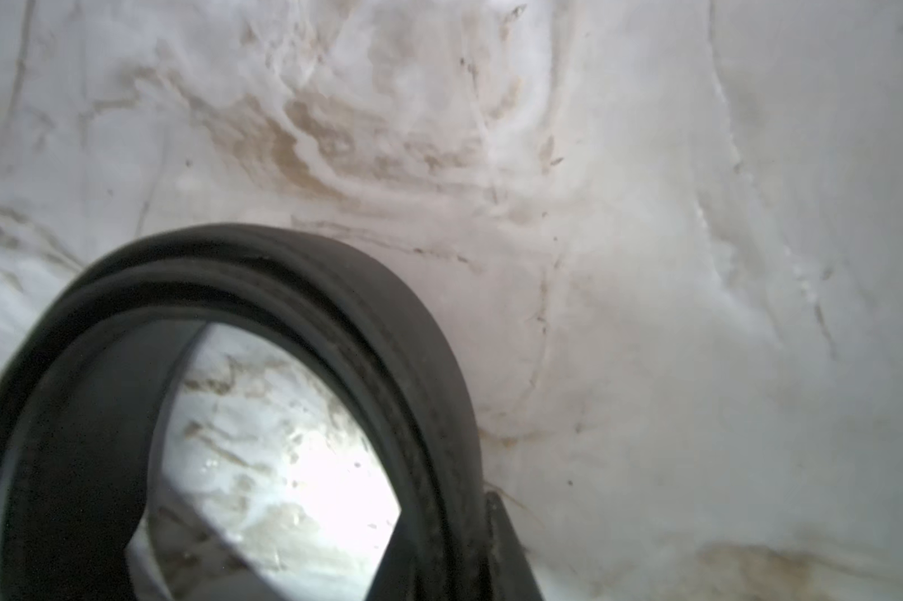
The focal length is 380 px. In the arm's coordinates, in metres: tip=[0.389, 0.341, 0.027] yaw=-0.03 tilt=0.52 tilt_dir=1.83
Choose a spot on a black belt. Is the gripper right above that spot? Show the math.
Black belt: pixel (49, 506)
Going straight down, the gripper lands at: (455, 514)
Gap right in the picture ≈ -0.103 m
Gap up in the picture ≈ 0.000 m
Picture right, in the arm's axes = (cos(yaw), sin(yaw)) = (cos(-0.03), sin(-0.03)) = (1.000, -0.030)
Picture up, in the arm's axes = (-sin(yaw), cos(yaw)) = (0.030, 1.000)
Move = gap right * picture right + gap up * picture up = -0.103 * (1.000, -0.030) + 0.000 * (0.030, 1.000) = (-0.103, 0.003) m
Target = tip + move = (0.389, 0.341) + (-0.103, 0.003) = (0.286, 0.344) m
Length of the move = sqrt((-0.103)^2 + 0.003^2) = 0.103 m
Lined up (within 0.02 m)? 0.103 >= 0.02, so no
